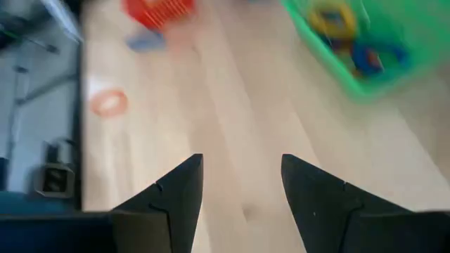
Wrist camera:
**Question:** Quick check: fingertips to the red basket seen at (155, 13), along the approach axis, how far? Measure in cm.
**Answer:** 32.3 cm ahead.

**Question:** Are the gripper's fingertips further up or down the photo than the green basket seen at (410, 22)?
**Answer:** In the photo, the gripper's fingertips appear further down.

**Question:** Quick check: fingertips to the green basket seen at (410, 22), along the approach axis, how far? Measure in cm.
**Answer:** 17.0 cm ahead.

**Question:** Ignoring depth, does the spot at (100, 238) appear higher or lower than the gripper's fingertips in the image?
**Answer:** In the image, the spot at (100, 238) appears lower than the gripper's fingertips.

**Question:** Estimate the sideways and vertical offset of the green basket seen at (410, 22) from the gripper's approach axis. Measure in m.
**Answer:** Shift 0.187 m right and 0.074 m up.

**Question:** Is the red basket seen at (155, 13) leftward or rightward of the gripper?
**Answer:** It's left for the red basket seen at (155, 13).

